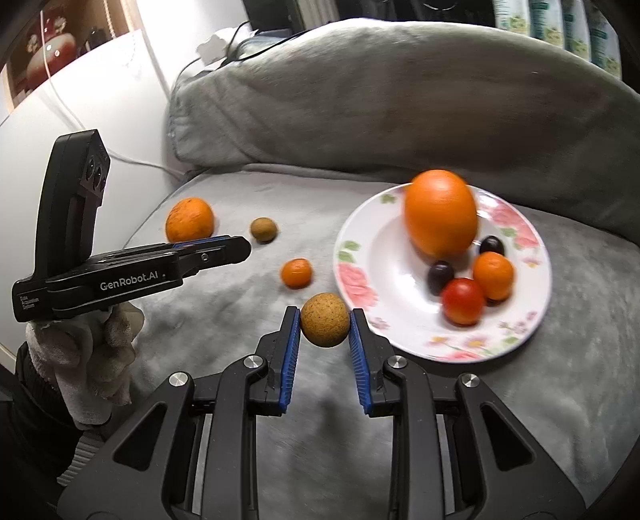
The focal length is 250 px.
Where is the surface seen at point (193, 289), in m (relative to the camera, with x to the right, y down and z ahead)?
(-0.142, 0.041, 0.246)

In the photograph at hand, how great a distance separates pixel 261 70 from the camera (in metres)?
0.240

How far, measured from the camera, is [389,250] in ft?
0.701

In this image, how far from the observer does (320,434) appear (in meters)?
0.127

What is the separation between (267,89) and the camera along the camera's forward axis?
0.261m

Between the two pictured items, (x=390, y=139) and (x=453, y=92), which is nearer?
(x=453, y=92)

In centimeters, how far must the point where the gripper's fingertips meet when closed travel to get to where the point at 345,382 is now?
5.9

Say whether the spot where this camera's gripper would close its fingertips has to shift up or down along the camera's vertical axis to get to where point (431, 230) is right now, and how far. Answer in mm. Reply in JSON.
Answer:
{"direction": "up", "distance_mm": 53}

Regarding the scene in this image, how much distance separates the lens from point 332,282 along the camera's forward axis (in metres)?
0.214

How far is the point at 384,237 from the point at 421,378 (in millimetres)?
162

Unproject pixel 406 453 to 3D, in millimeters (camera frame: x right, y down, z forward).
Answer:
(20, 47, 41)

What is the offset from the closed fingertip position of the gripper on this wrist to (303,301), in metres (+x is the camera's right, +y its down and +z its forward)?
(-0.017, 0.005, 0.079)

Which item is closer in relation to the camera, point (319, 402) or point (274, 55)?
point (319, 402)

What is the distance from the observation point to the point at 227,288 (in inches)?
9.31

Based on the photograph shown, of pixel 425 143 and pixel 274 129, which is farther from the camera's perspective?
pixel 274 129

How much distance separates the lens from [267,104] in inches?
11.08

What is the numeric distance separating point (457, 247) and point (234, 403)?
0.174 m

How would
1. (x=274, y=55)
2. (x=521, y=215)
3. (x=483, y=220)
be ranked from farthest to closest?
(x=274, y=55)
(x=483, y=220)
(x=521, y=215)

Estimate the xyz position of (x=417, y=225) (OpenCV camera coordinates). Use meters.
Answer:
(0.074, -0.021, 0.180)

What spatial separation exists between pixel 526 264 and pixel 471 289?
6.8 centimetres

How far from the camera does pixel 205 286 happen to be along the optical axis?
0.809 ft

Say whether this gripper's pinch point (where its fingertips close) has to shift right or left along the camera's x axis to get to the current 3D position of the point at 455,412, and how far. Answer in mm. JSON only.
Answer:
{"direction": "right", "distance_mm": 43}

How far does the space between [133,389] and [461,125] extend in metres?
0.427

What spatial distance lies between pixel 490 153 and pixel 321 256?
212 mm

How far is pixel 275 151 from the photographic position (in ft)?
1.174

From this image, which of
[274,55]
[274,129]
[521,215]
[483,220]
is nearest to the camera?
[521,215]
